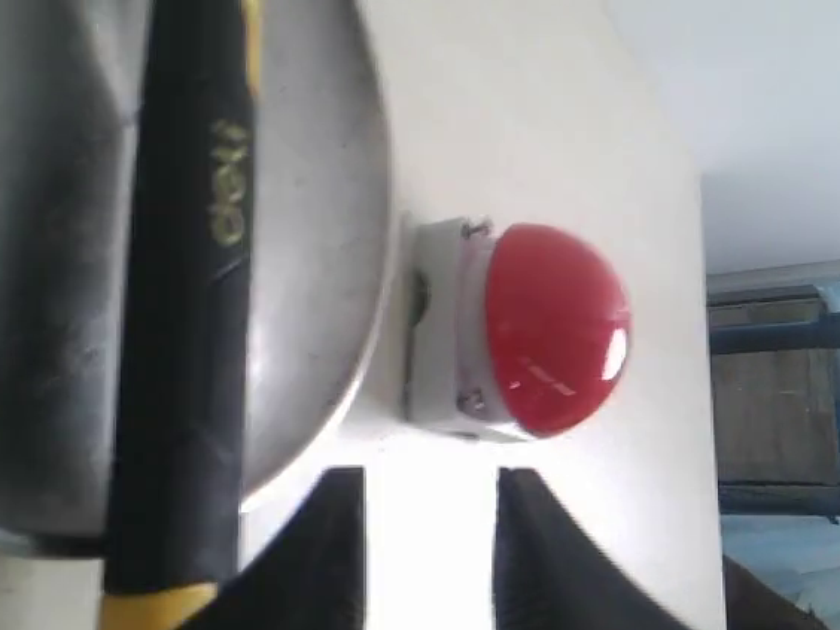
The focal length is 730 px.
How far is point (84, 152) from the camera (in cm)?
17.4
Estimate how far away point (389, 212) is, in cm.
25.8
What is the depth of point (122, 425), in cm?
14.5
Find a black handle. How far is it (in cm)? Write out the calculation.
Pixel: (186, 298)
Opposite edges: (125, 333), (246, 344)
Apparent size = sqrt((246 - 125)^2 + (344 - 333)^2) = 121 px
Real size: about 2.4 cm
Depth = focal length * real size / apparent size = 730 * 2.4 / 121 = 14.5 cm
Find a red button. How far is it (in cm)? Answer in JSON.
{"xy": [551, 328], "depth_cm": 28.0}
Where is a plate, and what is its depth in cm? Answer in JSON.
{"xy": [313, 224], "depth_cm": 24.1}
